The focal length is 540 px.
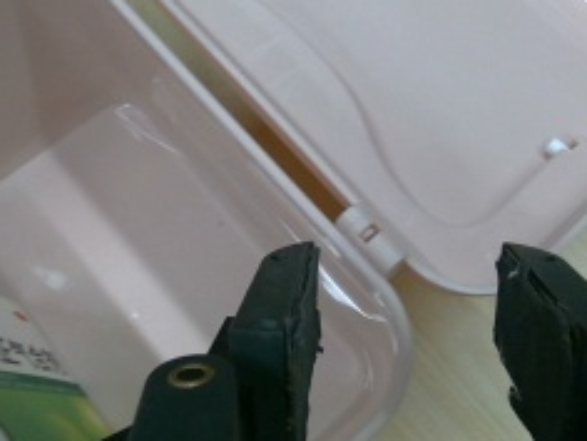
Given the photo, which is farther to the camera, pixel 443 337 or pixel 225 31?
pixel 443 337

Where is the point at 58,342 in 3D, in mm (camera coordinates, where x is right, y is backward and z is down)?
(-111, -271, 59)

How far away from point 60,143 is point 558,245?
258 millimetres

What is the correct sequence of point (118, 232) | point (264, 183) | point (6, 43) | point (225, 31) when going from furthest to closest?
point (118, 232)
point (6, 43)
point (225, 31)
point (264, 183)

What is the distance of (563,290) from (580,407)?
0.058ft

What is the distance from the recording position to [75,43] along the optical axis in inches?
10.21

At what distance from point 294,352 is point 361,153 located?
4.16 inches

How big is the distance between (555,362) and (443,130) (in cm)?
12.9

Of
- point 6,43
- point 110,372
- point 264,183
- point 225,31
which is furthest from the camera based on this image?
point 110,372

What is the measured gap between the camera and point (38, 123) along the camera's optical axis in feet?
0.950

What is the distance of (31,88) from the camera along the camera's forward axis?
27.0 centimetres

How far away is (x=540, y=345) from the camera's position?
0.076 metres

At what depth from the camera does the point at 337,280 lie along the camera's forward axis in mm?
150

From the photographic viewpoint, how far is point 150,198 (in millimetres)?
291

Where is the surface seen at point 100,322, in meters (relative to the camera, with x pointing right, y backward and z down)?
(-0.092, -0.272, 0.050)

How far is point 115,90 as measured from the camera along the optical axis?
0.995ft

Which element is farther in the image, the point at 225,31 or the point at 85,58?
the point at 85,58

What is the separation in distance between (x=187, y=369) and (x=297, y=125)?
11.0 centimetres

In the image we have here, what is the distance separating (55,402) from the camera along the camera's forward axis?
22.2 centimetres

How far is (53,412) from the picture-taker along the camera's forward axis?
0.214 m

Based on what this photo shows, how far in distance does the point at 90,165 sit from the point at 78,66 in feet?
0.169

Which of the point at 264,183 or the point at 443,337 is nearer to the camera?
the point at 264,183

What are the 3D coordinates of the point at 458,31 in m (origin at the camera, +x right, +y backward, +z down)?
(0.064, -0.207, -0.073)
